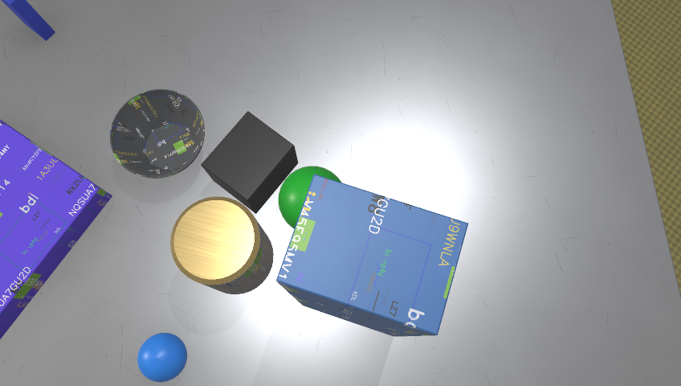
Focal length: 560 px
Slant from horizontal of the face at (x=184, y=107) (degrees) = 65
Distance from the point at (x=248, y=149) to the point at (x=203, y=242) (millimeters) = 115
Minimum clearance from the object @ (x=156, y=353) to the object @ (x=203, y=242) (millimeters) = 55
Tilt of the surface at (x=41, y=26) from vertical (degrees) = 0
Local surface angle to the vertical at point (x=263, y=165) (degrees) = 90
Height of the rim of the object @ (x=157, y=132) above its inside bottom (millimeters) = 41
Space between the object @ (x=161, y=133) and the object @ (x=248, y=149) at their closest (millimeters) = 12
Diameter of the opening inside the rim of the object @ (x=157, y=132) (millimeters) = 90
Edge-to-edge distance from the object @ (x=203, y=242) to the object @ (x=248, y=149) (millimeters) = 11
